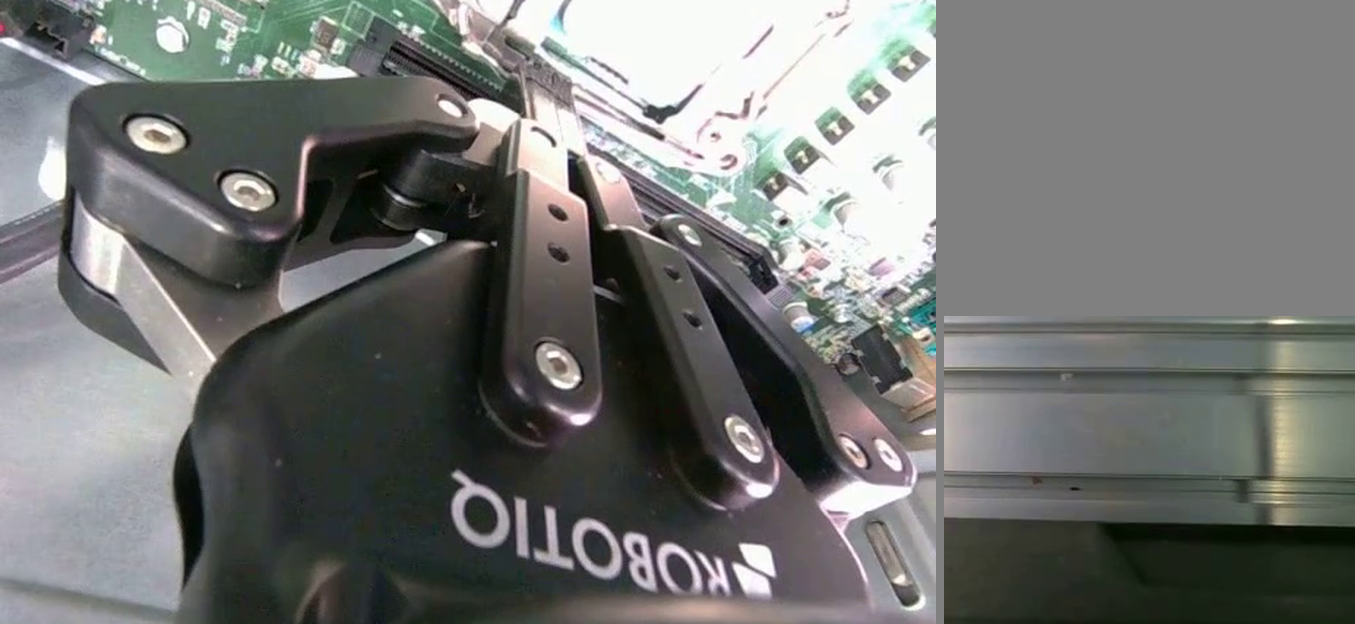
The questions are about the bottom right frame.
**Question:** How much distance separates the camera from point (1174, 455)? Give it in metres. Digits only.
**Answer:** 0.220

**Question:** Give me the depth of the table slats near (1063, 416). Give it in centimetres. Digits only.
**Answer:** 21.0

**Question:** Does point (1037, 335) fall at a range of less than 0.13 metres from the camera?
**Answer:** No.

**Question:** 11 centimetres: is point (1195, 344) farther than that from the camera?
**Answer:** Yes.

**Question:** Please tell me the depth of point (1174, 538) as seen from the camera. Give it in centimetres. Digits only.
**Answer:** 22.4

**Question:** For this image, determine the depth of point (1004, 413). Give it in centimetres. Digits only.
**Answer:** 20.7

